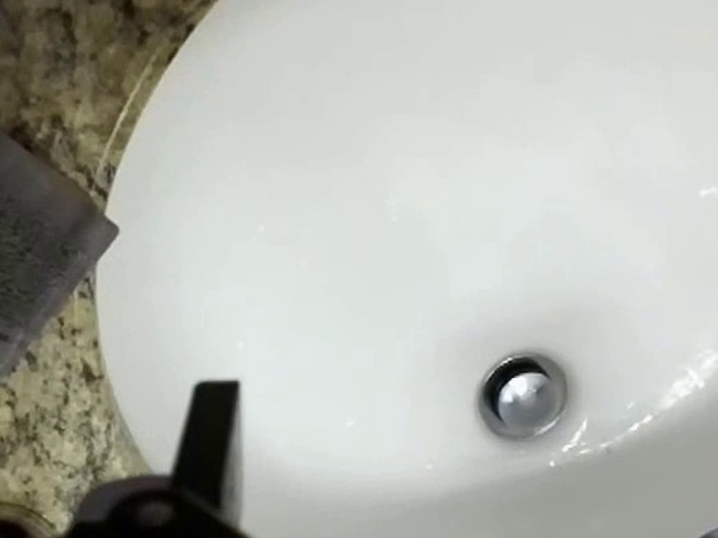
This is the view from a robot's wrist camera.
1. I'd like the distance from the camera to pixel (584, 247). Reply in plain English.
15.8 in from the camera.
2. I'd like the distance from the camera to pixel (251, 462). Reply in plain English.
15.7 in from the camera.
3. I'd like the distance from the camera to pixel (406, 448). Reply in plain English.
16.1 in from the camera.
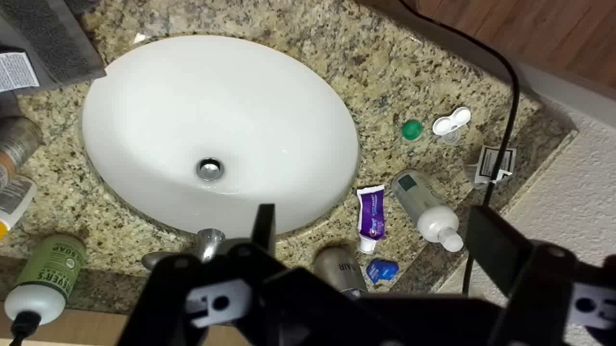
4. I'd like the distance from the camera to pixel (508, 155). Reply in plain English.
23.6 in from the camera.
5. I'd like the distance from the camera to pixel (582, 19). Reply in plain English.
51.6 in from the camera.
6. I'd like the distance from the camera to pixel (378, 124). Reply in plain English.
21.8 in from the camera.
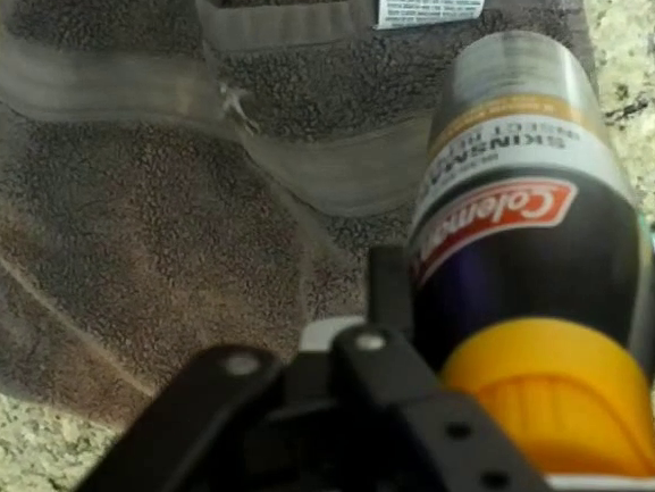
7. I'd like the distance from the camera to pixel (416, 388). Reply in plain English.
4.4 in from the camera.
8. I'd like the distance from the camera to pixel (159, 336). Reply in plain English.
18.4 in from the camera.
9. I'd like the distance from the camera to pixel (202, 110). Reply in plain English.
16.5 in from the camera.
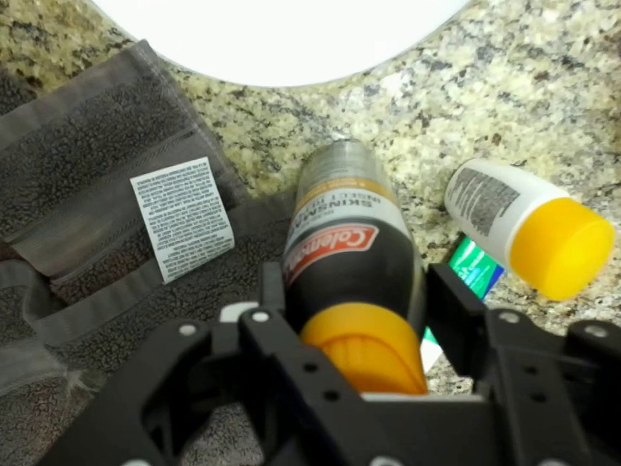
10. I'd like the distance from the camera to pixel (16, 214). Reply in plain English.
9.7 in from the camera.
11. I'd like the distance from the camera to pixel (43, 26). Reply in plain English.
10.1 in from the camera.
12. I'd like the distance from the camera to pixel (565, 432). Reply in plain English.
3.2 in from the camera.
